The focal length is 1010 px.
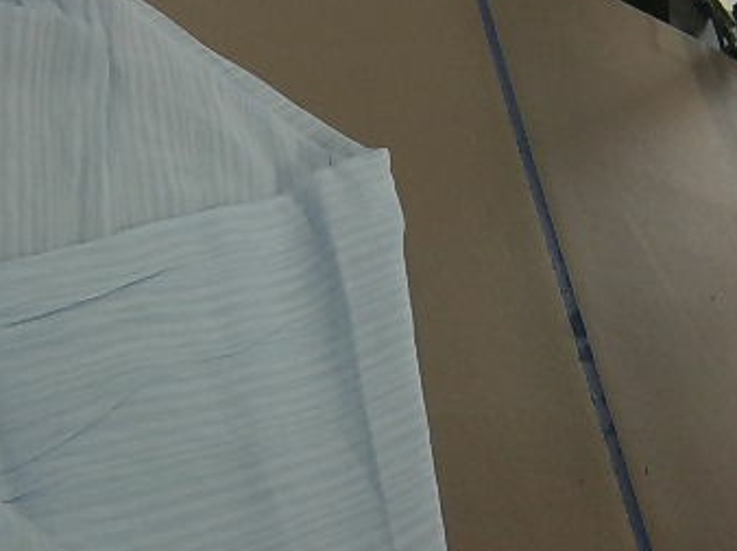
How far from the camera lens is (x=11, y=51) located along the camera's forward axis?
1.125 feet

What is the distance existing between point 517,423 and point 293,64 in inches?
7.37

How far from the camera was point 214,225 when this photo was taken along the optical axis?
1.241 ft

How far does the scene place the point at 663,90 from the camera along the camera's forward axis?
0.730 metres

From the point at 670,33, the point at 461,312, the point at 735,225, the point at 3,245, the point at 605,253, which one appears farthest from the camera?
the point at 670,33

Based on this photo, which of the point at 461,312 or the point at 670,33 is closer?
the point at 461,312

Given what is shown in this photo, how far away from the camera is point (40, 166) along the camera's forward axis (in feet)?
1.088

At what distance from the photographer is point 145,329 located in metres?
0.335

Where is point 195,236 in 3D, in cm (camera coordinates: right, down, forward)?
(-6.4, -1.4, 36.8)

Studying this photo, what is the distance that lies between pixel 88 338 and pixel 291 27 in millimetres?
207

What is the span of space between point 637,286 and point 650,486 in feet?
0.403

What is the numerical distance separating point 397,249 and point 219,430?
119 mm

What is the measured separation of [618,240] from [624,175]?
0.060 meters

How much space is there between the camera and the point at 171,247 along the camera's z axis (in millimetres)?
358

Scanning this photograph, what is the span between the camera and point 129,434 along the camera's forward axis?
31.2 cm

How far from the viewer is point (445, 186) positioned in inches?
19.51

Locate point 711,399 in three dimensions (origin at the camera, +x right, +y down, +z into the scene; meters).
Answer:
(0.187, 0.068, 0.588)

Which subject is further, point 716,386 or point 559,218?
point 716,386

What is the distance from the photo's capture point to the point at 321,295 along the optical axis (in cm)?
40.2

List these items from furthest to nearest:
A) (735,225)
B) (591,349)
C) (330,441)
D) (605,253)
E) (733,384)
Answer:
(735,225) → (733,384) → (605,253) → (591,349) → (330,441)

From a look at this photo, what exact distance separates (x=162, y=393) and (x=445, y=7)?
324mm

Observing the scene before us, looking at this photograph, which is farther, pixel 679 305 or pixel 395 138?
pixel 679 305

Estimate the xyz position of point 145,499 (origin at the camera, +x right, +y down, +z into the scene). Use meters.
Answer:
(-0.068, 0.069, 0.305)
